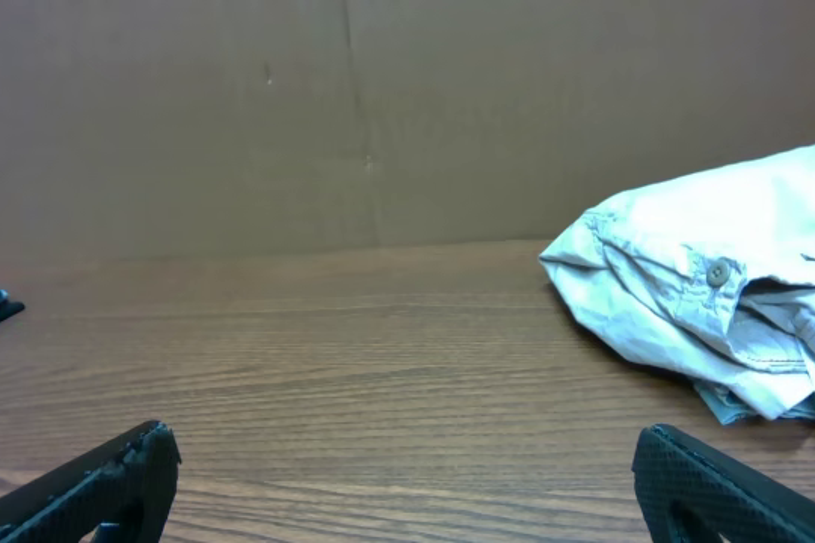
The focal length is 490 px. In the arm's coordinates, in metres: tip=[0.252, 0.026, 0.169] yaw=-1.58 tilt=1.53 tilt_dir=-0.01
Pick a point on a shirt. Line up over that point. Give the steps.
Shirt: at (719, 270)
Where the gripper would land: below the image
Offset right in the image ≈ 0.189 m
Offset up in the image ≈ 0.205 m
Image right, in the arm's axes = (cos(yaw), sin(yaw)) = (cos(-1.58), sin(-1.58)) = (-0.009, -1.000)
Image up, in the arm's axes = (-sin(yaw), cos(yaw)) = (1.000, -0.009)
Move = offset right × image right + offset up × image up = 0.189 × (-0.009, -1.000) + 0.205 × (1.000, -0.009) = (0.203, -0.191) m
Goal = tip + move = (0.252, 0.026) + (0.203, -0.191) = (0.455, -0.165) m
Length of the move = √(0.203² + (-0.191)²) = 0.279 m
Already lined up (within 0.02 m)? 0.279 ≥ 0.02, so no
